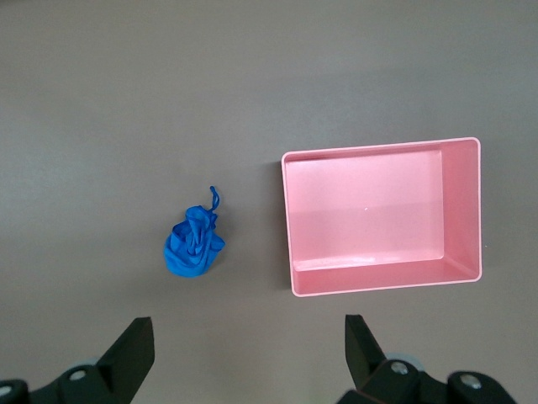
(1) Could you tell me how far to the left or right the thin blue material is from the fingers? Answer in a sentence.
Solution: Lining my fingers up with the thin blue material takes a sideways move of 12.2 centimeters left.
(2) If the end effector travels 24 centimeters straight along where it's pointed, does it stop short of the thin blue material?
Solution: Yes.
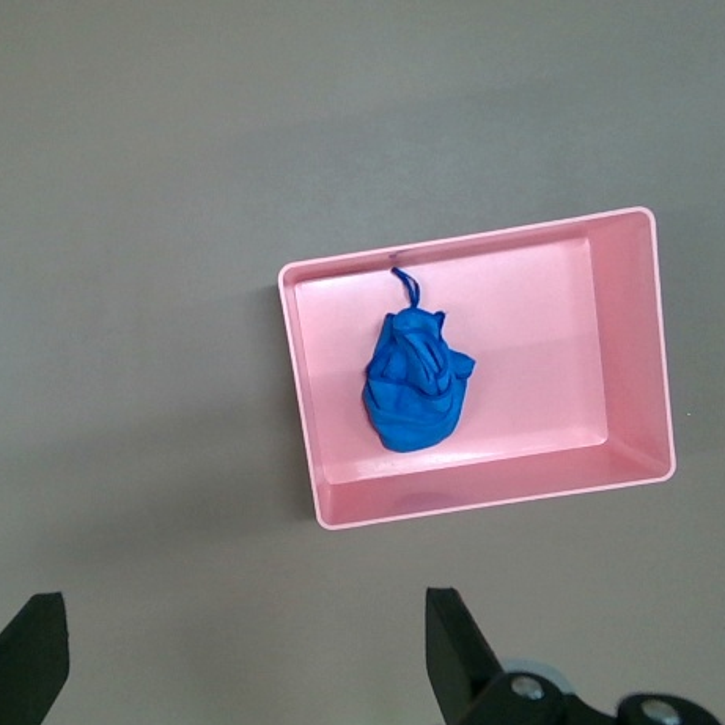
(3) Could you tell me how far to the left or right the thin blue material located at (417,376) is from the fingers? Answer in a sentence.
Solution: Lining my fingers up with the thin blue material located at (417,376) takes a sideways move of 14.0 centimeters right.
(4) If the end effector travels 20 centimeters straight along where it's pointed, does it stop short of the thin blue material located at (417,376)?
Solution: Yes.
